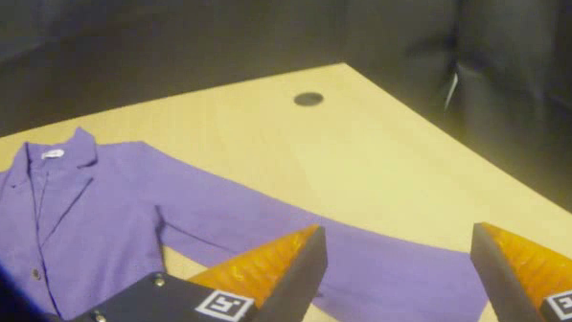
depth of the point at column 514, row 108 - 48.5 centimetres
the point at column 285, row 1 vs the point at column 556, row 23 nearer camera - the point at column 556, row 23
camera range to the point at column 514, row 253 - 9.4 centimetres
